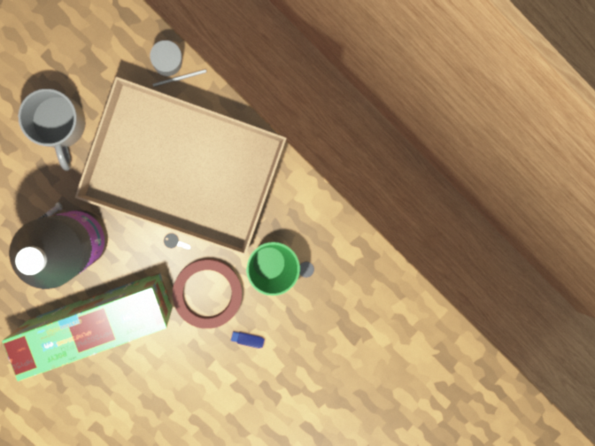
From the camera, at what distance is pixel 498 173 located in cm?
159.9

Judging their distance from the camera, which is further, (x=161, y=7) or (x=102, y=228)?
(x=161, y=7)

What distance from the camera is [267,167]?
1.140m

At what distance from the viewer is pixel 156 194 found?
3.683ft

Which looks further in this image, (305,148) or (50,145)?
(305,148)

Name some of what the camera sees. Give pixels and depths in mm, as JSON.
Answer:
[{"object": "mug", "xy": [52, 122], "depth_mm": 1097}, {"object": "box", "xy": [88, 326], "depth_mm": 970}]

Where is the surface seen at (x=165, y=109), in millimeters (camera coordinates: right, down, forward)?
(-204, -175, 1116)

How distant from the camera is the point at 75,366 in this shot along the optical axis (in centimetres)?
112.7

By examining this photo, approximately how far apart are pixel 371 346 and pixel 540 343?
1041 millimetres

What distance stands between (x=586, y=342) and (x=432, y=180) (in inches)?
24.96

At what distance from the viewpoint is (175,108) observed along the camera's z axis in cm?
111.8

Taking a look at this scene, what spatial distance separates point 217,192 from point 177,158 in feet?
0.264

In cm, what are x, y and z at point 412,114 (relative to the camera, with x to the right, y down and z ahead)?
(27.2, -25.8, 174.3)

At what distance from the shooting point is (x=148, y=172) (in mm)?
1119

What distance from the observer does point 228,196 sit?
1136mm

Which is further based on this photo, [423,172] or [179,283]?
[423,172]

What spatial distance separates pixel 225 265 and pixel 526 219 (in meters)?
0.875

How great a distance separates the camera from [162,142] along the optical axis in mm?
1119
